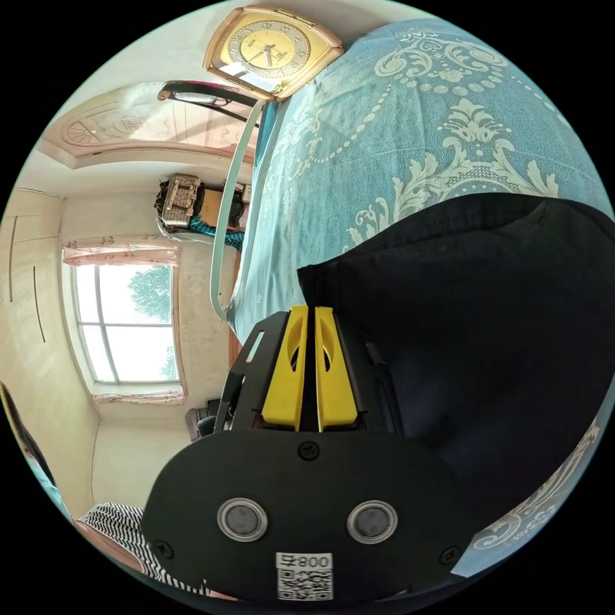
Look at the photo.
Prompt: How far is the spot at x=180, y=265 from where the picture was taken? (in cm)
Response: 259.5 cm

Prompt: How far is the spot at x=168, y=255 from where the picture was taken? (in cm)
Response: 238.7 cm

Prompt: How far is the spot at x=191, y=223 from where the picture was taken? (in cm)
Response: 187.8 cm

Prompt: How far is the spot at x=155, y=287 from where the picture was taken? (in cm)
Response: 258.9 cm

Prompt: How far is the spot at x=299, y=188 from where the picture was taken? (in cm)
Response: 34.8 cm

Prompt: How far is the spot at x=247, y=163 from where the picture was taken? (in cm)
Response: 146.9 cm

